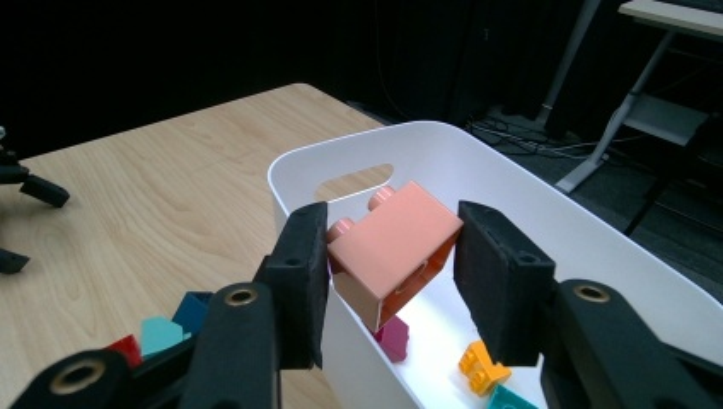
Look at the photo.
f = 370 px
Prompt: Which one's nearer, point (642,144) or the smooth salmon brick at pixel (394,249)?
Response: the smooth salmon brick at pixel (394,249)

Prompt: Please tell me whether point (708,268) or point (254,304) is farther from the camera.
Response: point (708,268)

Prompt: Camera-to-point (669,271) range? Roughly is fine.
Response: 9 inches

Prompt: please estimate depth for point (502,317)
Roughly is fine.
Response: 3 inches

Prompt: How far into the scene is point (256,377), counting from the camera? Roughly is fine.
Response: 2 inches

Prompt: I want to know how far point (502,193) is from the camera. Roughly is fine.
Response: 12 inches

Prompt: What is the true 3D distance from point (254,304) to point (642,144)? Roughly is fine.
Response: 91 inches

